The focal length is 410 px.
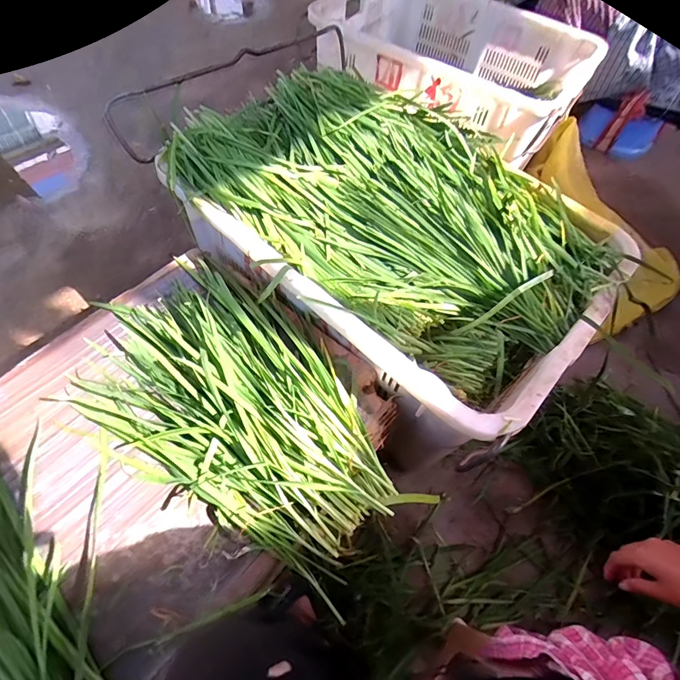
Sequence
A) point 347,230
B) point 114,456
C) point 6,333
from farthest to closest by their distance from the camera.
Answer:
point 6,333, point 347,230, point 114,456

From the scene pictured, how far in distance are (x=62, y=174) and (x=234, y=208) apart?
0.903 m

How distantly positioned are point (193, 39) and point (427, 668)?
2.135 m

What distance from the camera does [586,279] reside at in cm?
57.5

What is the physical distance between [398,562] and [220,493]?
0.391m

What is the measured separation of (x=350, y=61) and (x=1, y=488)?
1132 mm

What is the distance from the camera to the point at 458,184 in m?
0.650

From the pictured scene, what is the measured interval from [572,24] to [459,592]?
145.5 centimetres

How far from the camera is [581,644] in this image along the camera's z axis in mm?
321

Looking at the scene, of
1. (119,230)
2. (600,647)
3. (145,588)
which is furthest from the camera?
(119,230)

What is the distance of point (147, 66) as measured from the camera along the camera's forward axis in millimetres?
1576

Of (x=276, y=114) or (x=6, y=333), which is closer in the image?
(x=276, y=114)

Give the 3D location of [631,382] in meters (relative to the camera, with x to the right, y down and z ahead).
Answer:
(0.606, 0.088, 0.841)

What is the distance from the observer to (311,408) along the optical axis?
1.594 feet

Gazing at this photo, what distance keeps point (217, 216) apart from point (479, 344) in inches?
16.34

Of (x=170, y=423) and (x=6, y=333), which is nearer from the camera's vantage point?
(x=170, y=423)

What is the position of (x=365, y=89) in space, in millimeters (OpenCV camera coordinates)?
(48, -472, 762)

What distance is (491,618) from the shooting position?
2.155ft

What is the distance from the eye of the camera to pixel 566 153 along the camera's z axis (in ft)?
3.531

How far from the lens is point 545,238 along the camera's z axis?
579 mm

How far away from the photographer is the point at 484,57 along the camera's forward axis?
1214 mm

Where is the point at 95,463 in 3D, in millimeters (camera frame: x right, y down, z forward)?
(-285, 144, 471)

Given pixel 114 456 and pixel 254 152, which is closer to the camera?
pixel 114 456
